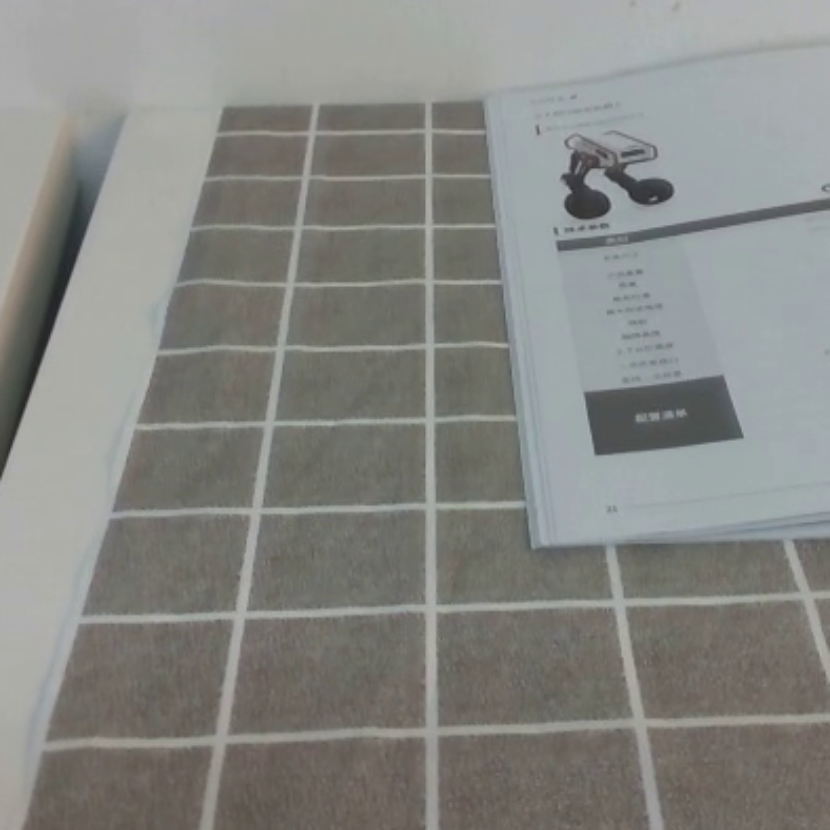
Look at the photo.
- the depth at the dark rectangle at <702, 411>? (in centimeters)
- 39cm
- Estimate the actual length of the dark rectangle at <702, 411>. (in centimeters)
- 4cm
